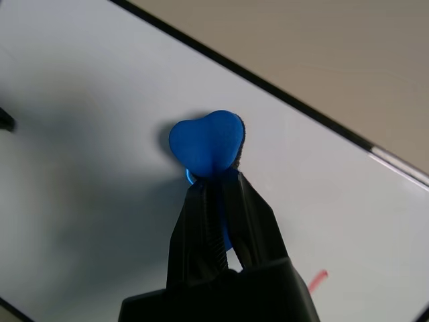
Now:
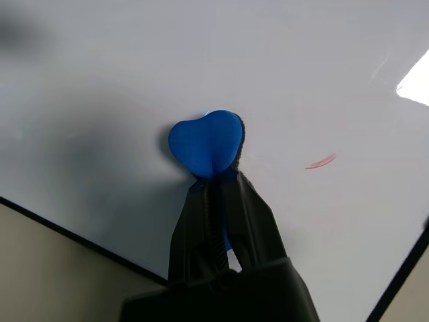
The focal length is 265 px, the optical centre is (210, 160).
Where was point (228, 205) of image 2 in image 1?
on the gripper
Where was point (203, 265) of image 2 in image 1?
on the gripper
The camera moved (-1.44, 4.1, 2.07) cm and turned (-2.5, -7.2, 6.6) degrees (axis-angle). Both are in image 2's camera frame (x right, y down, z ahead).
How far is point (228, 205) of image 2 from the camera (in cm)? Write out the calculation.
In image 1: it moves with the camera, so can't triangulate
Depth by eye: about 9.6 cm
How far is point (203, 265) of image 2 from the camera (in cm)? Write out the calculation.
In image 1: it moves with the camera, so can't triangulate
Depth by eye: about 8.4 cm
